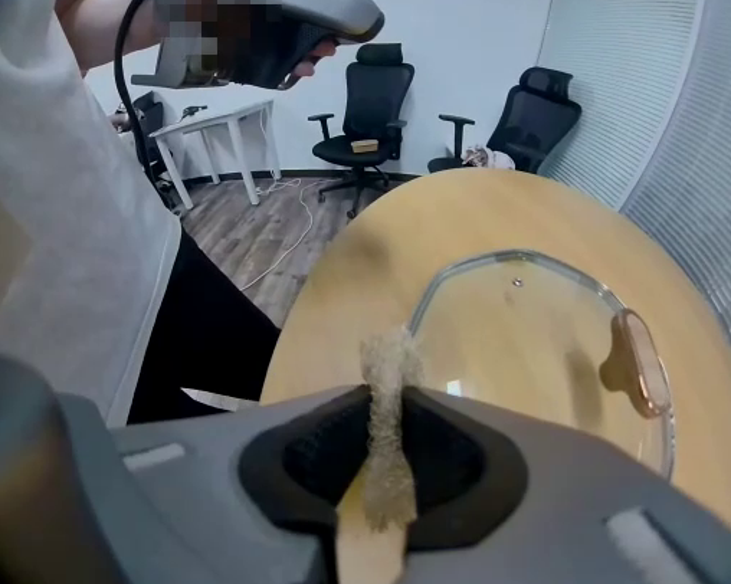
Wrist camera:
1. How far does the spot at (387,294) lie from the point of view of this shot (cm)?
18.5 cm
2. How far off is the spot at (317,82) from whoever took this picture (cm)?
126.9 cm
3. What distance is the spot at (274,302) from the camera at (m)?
1.062 m
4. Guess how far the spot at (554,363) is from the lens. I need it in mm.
139 mm
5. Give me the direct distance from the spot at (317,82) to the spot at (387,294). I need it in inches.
78.6 in
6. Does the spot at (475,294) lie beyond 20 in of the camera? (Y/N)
N
